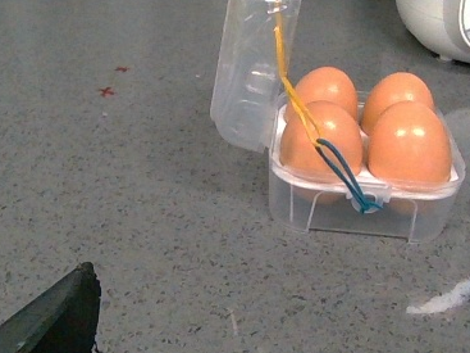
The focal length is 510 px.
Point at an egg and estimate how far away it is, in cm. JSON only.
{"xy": [400, 86], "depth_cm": 28.5}
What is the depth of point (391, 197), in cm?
24.4
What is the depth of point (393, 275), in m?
0.243
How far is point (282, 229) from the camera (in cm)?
26.7
